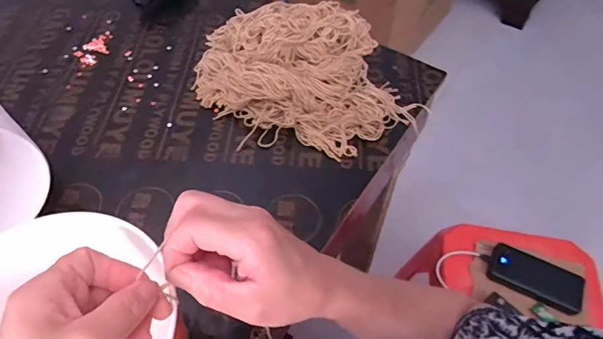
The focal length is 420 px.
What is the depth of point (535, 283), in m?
0.748
